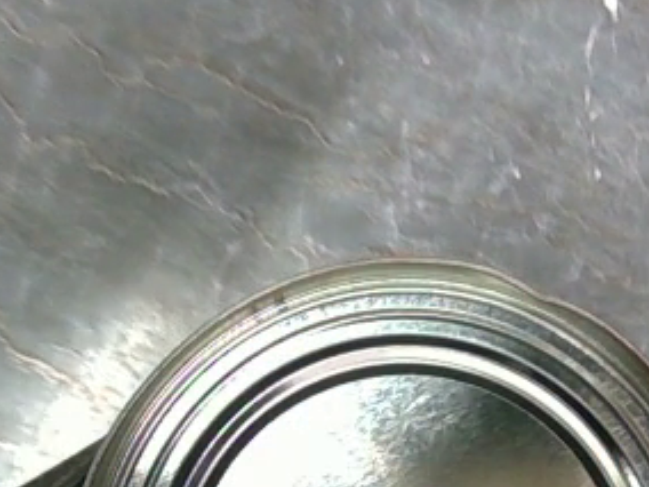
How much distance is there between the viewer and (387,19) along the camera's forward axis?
25.7 cm

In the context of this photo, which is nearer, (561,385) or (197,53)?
(561,385)

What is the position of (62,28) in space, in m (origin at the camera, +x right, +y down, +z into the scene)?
(-0.071, -0.058, 0.261)

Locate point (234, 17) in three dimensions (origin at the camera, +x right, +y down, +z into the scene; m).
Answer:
(-0.024, -0.061, 0.259)

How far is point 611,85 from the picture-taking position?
251 millimetres

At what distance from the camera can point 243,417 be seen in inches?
4.22

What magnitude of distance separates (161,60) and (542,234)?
0.379 ft

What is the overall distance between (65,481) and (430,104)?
0.537ft

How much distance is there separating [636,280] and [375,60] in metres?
0.095

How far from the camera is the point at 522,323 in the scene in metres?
0.108

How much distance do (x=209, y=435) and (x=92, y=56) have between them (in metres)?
0.177

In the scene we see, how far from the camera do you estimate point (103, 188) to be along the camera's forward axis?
0.255 m

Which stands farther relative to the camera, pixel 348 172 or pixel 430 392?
pixel 348 172

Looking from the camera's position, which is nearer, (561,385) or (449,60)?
(561,385)

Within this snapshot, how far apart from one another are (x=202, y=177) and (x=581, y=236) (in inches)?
4.19

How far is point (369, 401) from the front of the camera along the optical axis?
0.107 m

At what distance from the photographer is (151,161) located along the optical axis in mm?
255

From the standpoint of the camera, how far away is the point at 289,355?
109 millimetres

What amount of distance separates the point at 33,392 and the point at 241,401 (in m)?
0.159

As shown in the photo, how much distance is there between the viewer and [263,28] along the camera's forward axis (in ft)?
0.847

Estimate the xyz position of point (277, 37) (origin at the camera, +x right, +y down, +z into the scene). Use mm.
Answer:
(-12, -56, 258)
